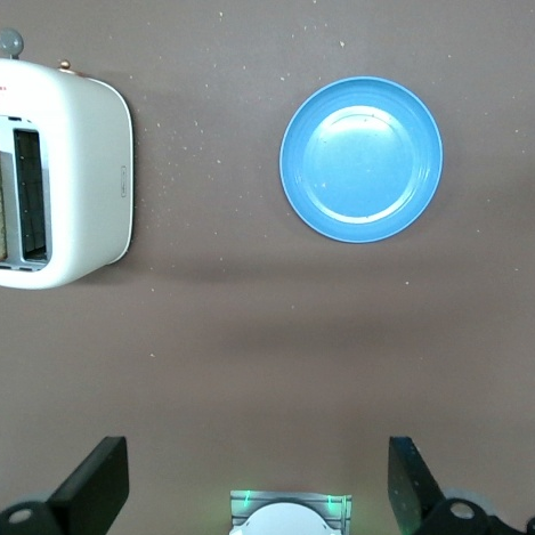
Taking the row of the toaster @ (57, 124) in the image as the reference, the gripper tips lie below it.
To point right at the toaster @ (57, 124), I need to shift 20.7 centimetres left and 18.4 centimetres up.
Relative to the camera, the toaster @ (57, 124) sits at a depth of 41.2 centimetres.
